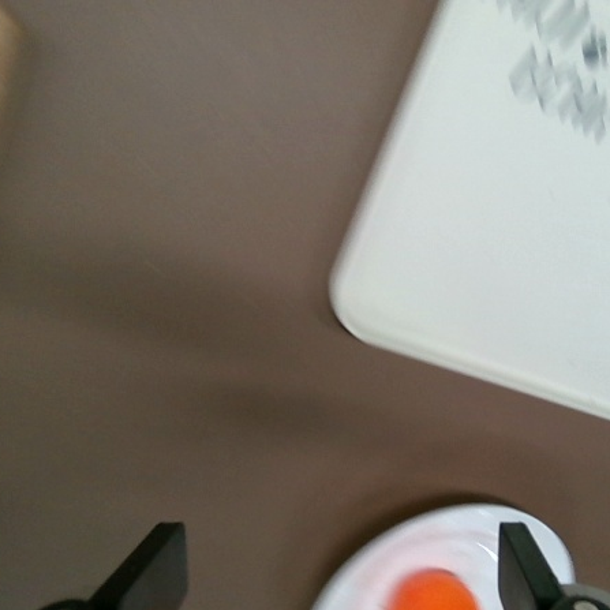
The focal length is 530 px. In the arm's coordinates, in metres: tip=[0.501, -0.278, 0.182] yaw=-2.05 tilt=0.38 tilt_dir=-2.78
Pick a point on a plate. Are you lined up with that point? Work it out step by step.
Plate: at (344, 606)
Going straight down, the gripper lands at: (273, 337)
Gap right in the picture ~ 0.032 m
Gap up in the picture ~ -0.212 m
Picture right, in the arm's axes = (cos(yaw), sin(yaw)) = (cos(-2.05), sin(-2.05)) = (-0.461, -0.887)
Picture up, in the arm's axes = (-sin(yaw), cos(yaw)) = (0.887, -0.461)
Move = gap right * picture right + gap up * picture up = 0.032 * (-0.461, -0.887) + (-0.212) * (0.887, -0.461) = (-0.203, 0.069) m
Goal = tip + move = (0.501, -0.278) + (-0.203, 0.069) = (0.298, -0.209) m
Length of the move = sqrt((-0.203)**2 + 0.069**2) = 0.214 m
Lined up (within 0.02 m)? 0.214 >= 0.02, so no
